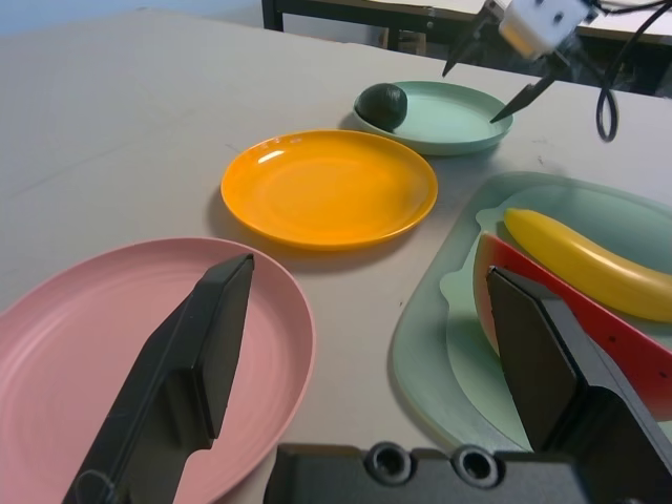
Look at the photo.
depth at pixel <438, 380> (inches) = 9.9
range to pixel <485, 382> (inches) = 9.8
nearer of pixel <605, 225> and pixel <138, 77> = pixel <605, 225>
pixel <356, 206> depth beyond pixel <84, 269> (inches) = 3.7
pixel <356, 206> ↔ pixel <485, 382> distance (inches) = 7.8
